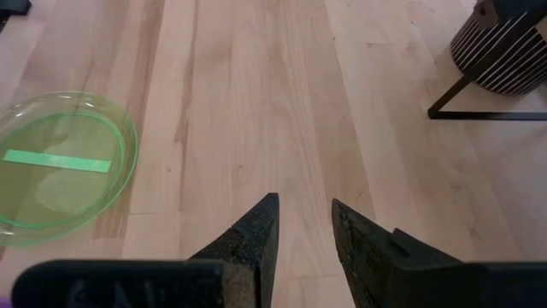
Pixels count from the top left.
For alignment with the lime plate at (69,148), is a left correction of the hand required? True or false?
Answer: true
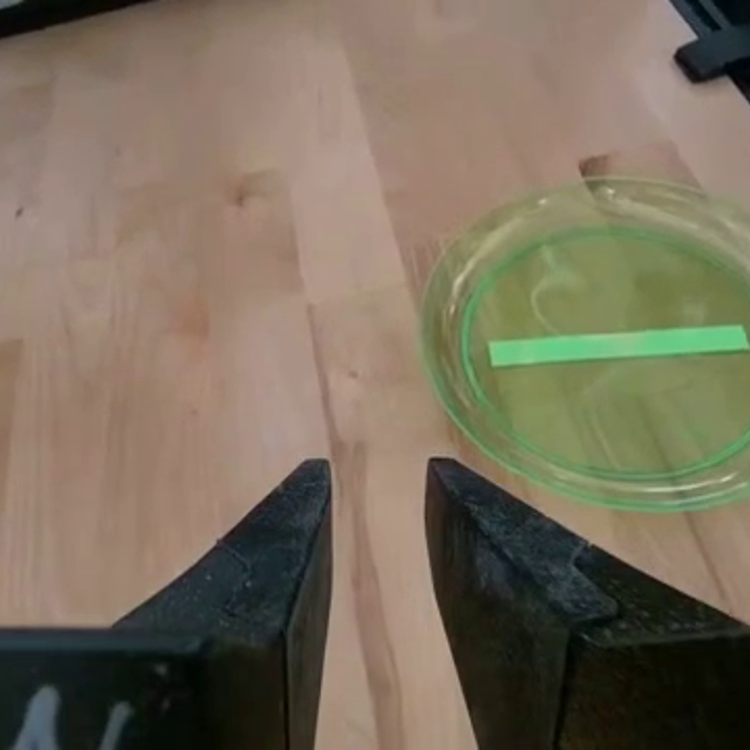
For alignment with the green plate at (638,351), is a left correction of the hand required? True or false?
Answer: false
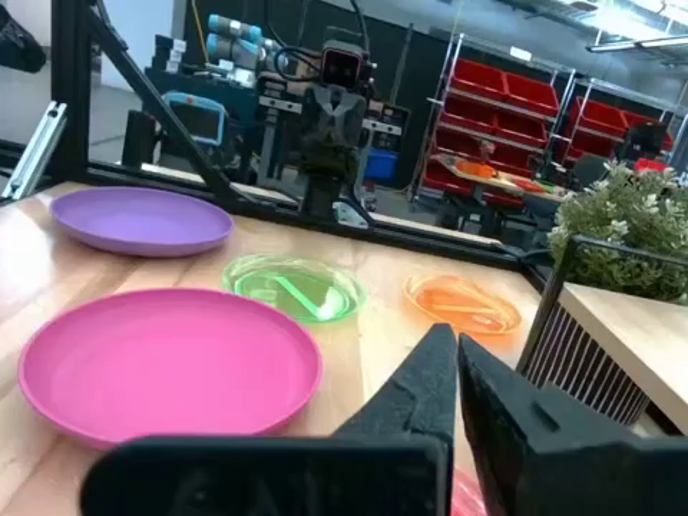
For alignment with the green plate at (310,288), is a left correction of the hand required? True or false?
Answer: true
